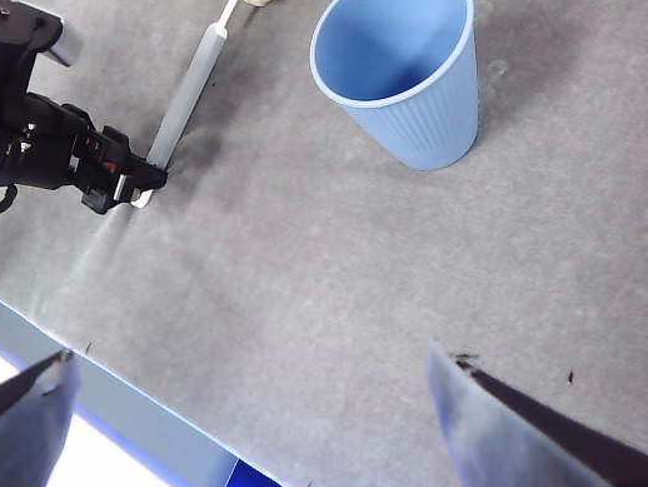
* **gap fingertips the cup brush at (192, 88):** 385 millimetres
